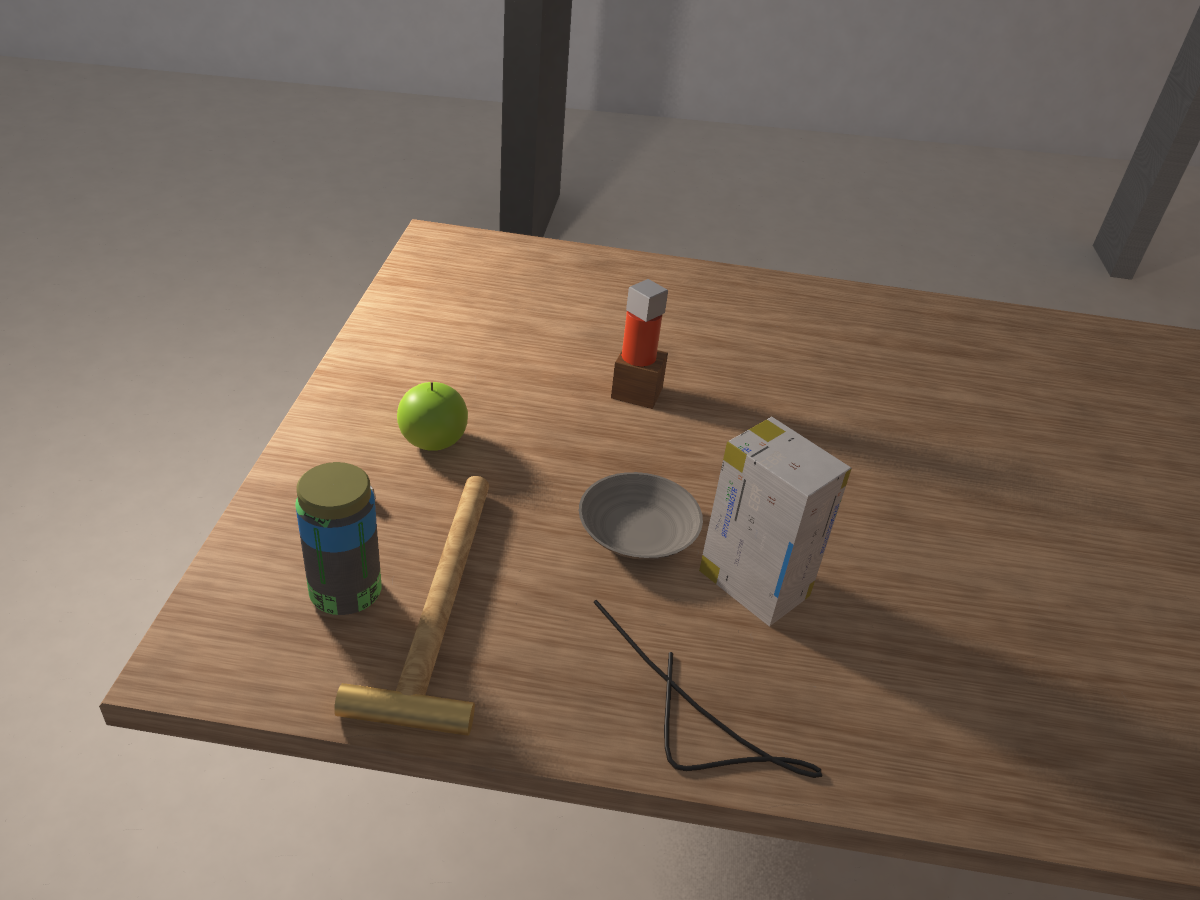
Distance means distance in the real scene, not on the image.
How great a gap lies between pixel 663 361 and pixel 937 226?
104.16 inches

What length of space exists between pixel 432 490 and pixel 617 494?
0.195m

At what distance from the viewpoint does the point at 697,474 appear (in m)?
1.087

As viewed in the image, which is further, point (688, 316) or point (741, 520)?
point (688, 316)

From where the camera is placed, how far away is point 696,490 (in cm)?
106.5

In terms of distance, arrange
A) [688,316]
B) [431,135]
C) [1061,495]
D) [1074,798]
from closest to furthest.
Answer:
[1074,798]
[1061,495]
[688,316]
[431,135]

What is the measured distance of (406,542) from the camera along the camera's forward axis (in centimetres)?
96.7

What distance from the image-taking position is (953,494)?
3.603ft

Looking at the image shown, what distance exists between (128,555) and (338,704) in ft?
4.458

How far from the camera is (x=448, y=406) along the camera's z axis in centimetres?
104.0

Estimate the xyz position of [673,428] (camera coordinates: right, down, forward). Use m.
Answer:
(0.086, -0.025, 1.148)

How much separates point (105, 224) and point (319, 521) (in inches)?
102.26

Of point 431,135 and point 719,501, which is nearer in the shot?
point 719,501

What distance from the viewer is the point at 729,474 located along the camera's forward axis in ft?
2.889

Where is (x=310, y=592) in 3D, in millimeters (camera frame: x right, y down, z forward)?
(-262, 129, 882)

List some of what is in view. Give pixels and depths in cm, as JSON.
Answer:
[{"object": "cylinder", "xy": [641, 340], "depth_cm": 112.2}, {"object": "box", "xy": [772, 518], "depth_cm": 86.0}]

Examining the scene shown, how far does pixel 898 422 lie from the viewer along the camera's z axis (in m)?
1.196

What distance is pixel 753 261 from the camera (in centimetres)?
313.1
